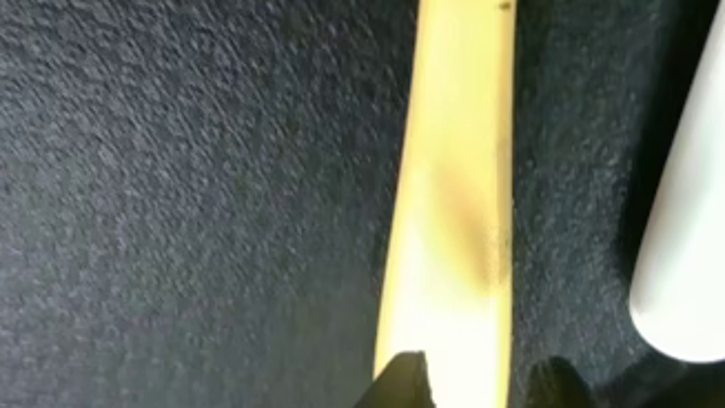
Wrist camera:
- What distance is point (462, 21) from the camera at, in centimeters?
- 9.6 centimeters.
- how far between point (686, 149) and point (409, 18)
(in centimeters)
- 4.3 centimeters.
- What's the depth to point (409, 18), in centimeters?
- 10.1 centimeters.
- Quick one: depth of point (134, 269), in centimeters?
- 13.7 centimeters.
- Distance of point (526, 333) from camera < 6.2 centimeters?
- No.
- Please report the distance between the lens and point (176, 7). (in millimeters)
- 110 millimeters.
